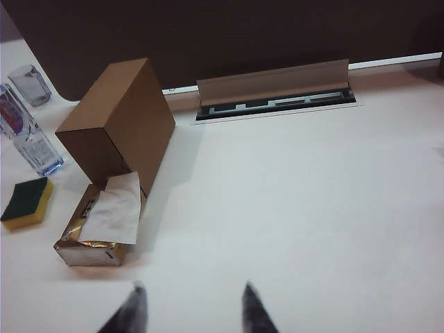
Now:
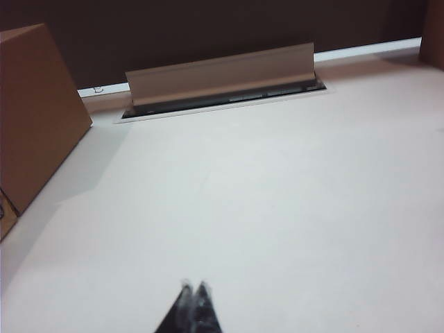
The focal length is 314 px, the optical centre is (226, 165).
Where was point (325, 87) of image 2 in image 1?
[354, 100]
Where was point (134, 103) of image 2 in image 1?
[202, 103]
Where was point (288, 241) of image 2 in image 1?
[317, 226]
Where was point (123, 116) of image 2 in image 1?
[196, 118]
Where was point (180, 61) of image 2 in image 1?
[238, 70]
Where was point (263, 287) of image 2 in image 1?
[302, 252]
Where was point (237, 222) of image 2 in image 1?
[286, 211]
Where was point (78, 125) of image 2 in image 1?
[168, 129]
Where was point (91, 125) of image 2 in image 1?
[175, 125]
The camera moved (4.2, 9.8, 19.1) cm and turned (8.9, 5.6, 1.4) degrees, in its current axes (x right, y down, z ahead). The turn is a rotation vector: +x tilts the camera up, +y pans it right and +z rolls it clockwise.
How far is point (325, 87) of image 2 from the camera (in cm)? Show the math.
Same point in image 1: (354, 100)
Lens distortion: small
With the camera's turn undone = (354, 100) rotated by (-8.9, -5.6, -1.4) degrees = (316, 148)
Shift in y = 148 - 87 = 61 px
Pixels from centre = 148 - 165 = -17 px
Depth = (focal length × move down - pixels from centre × move ahead) / shift = (314 × 9.8 - (-17) × 19.1) / 61 = (3077.2 - (-324.7)) / 61 = 3401.9 / 61 = 55.8 cm
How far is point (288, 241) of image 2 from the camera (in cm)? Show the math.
Same point in image 1: (317, 226)
Lens distortion: small
With the camera's turn undone = (317, 226) rotated by (-8.9, -5.6, -1.4) degrees = (290, 275)
Shift in y = 275 - 241 = 34 px
Pixels from centre = 275 - 165 = 110 px
Depth = (focal length × move down - pixels from centre × move ahead) / shift = (314 × 9.8 - 110 × 19.1) / 34 = (3077.2 - 2101) / 34 = 976.2 / 34 = 28.7 cm
